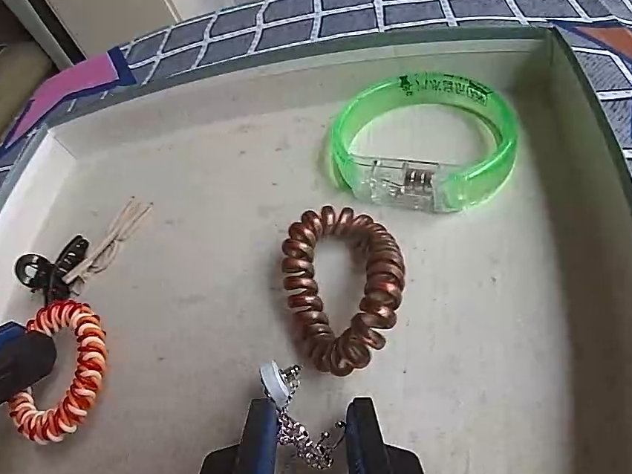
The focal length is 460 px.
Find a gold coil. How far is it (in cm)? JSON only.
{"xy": [334, 354], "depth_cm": 13.1}
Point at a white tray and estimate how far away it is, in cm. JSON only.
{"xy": [524, 374], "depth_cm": 12.5}
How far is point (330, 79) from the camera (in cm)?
19.6
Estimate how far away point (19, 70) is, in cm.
79.6
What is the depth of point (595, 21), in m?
0.194
